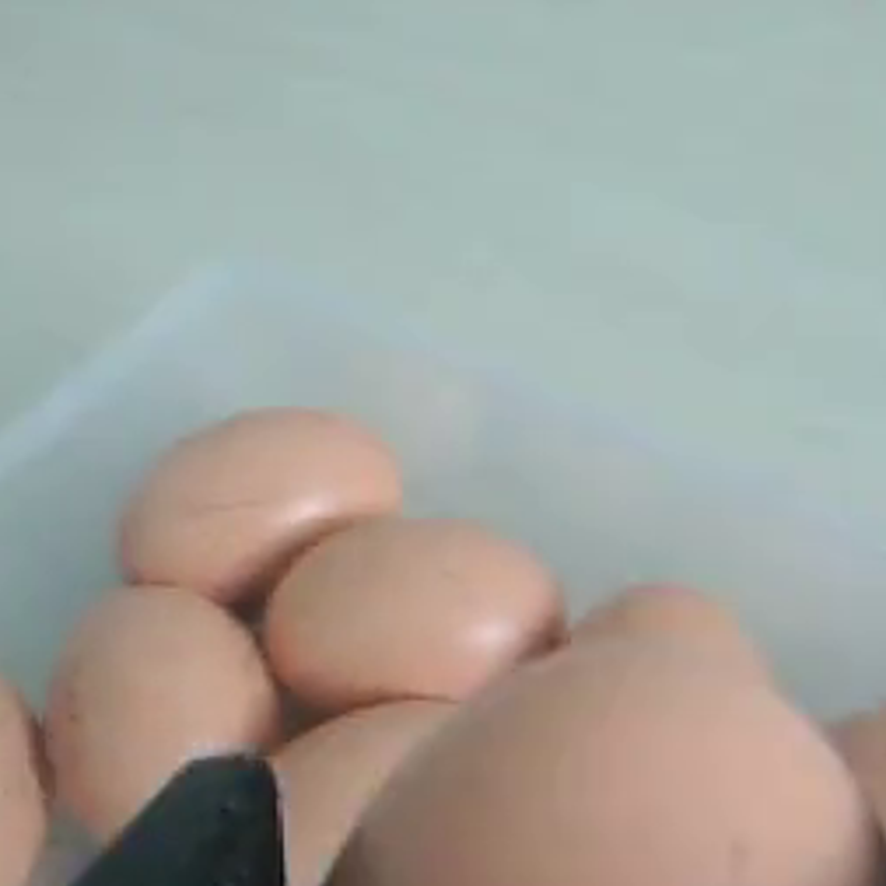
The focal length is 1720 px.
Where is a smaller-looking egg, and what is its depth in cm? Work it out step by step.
Pixel: (162, 688)
Edge pixels: (47, 754), (248, 632)
Span in pixels = sqrt((248 - 47)^2 + (754 - 632)^2) = 235 px
Real span ≈ 4.1 cm
Depth = focal length * real span / span in pixels = 1720 * 4.1 / 235 = 30.0 cm
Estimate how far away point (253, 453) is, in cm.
34.6
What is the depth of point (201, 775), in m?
0.113
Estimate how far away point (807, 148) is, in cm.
46.2
